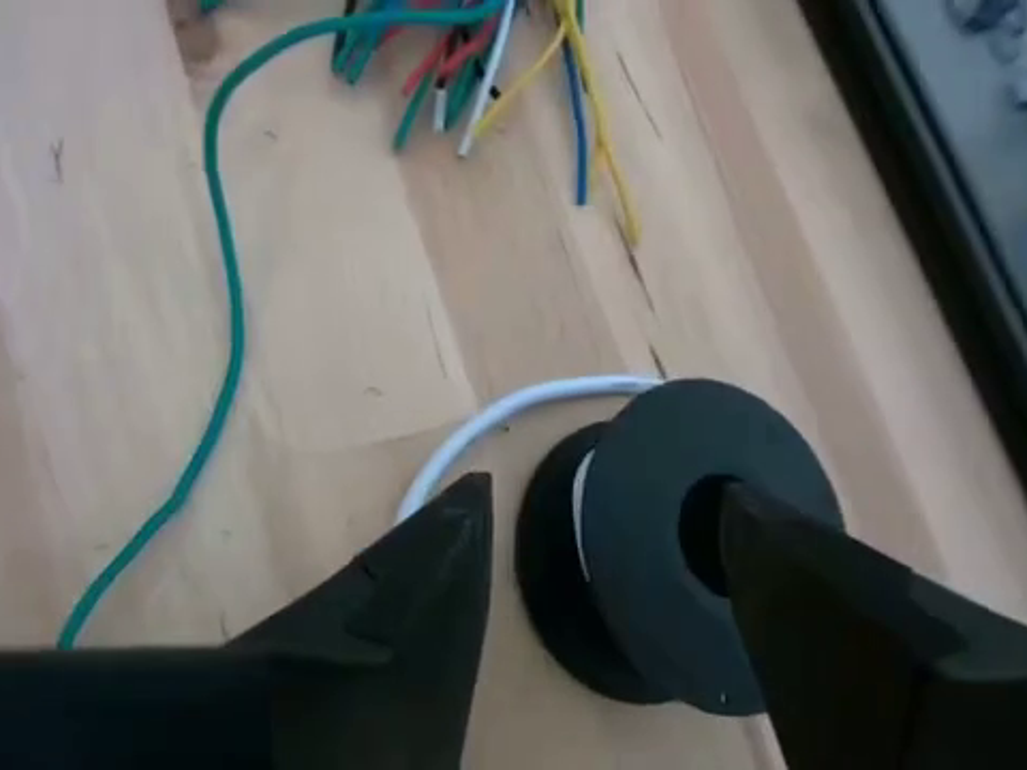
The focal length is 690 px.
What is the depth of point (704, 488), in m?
0.143
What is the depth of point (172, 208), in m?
0.149
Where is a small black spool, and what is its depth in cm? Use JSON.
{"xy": [632, 617], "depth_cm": 12.7}
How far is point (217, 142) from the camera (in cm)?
15.7
